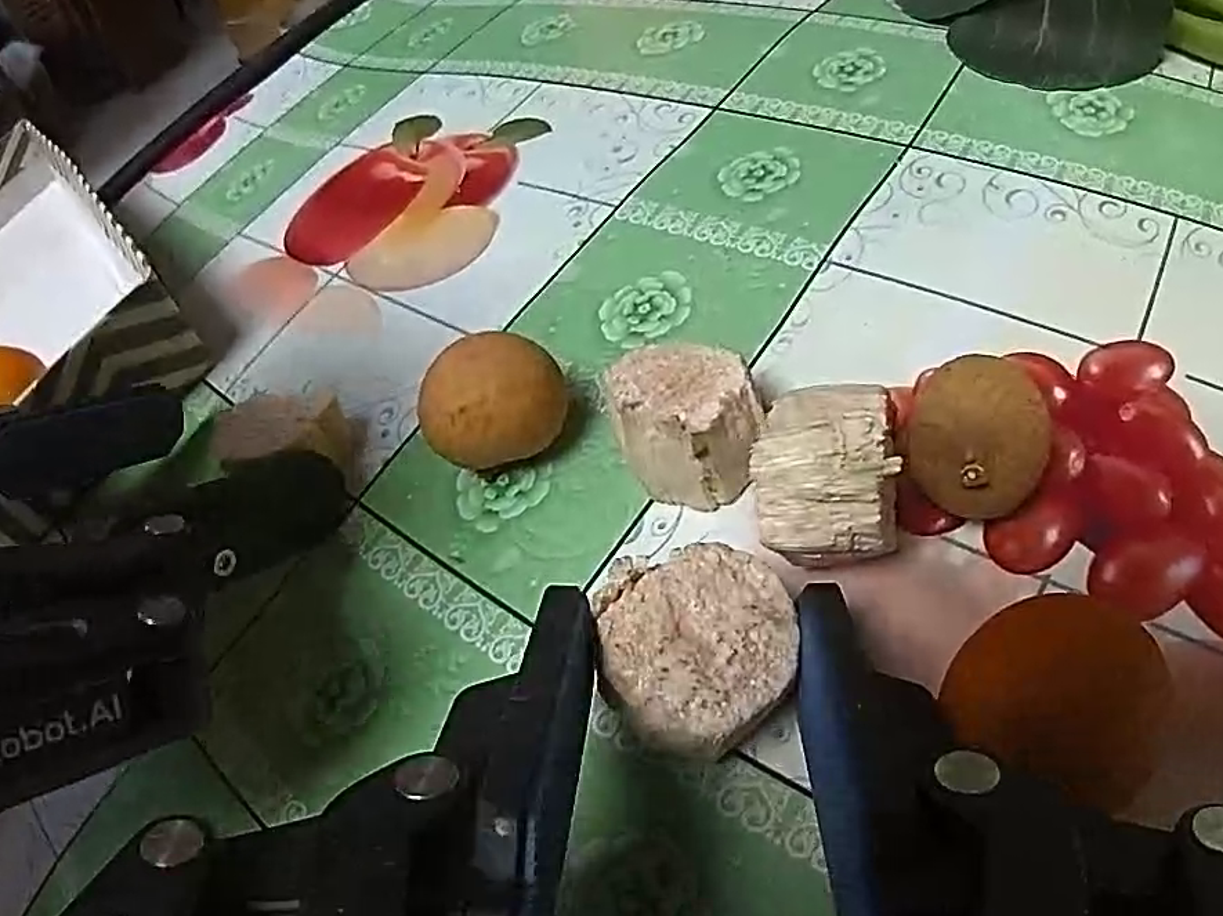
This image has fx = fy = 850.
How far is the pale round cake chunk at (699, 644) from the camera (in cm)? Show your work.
Real size ≈ 3.0 cm
Opposite edges: (681, 549), (721, 757)
Apparent size = sqrt((721 - 681)^2 + (757 - 549)^2) = 212 px
Distance = focal length * real size / apparent size = 850 * 3.0 / 212 = 12.0 cm
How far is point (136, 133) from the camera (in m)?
2.637
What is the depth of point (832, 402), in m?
0.125
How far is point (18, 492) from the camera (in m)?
0.150
